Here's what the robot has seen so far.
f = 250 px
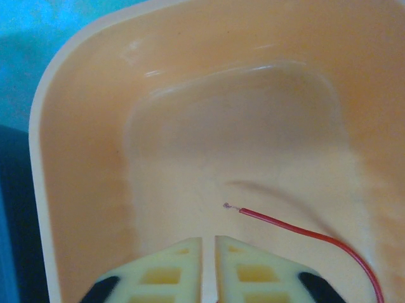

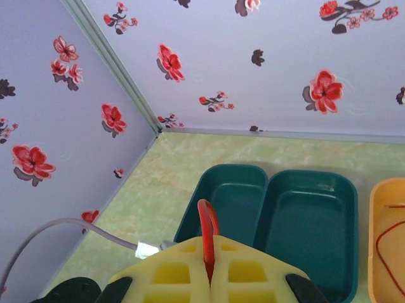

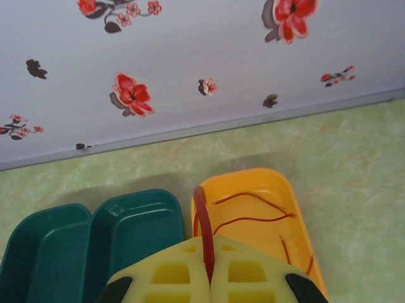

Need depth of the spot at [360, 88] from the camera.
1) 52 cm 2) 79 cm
1
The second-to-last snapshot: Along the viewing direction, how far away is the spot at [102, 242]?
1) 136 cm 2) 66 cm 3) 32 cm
2
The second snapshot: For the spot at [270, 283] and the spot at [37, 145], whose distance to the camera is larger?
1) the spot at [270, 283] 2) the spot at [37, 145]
2
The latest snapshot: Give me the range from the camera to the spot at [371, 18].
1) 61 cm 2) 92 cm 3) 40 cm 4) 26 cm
3
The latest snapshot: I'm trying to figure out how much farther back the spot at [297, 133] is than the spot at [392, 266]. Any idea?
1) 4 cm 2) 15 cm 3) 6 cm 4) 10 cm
2
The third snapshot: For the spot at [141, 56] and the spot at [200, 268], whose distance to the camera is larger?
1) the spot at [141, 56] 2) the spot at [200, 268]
1
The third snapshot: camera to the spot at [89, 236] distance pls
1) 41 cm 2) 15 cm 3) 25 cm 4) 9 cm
1
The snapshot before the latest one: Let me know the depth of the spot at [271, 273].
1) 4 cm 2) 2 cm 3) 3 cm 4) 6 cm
4
